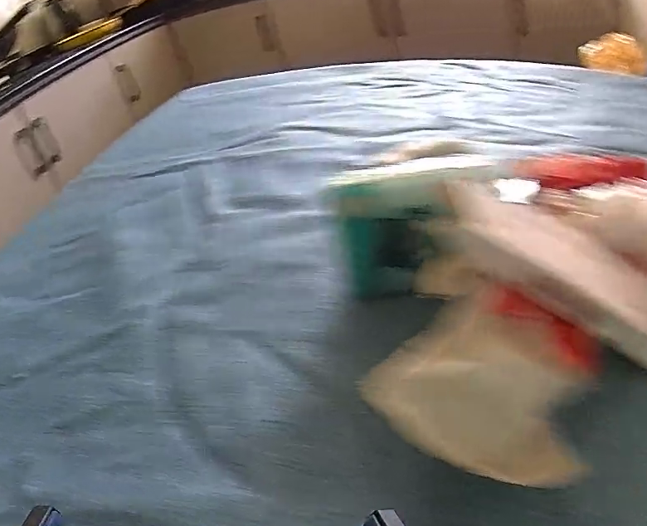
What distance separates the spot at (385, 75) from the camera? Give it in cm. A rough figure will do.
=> 53
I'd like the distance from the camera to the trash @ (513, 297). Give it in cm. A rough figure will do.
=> 16
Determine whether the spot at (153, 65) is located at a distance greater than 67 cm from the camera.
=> yes
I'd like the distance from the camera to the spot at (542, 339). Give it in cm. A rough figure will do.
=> 15
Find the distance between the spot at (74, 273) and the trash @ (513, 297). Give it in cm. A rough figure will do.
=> 27
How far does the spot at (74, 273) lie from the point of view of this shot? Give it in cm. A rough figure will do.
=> 31
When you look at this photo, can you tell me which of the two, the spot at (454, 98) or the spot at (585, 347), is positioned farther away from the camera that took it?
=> spot at (454, 98)
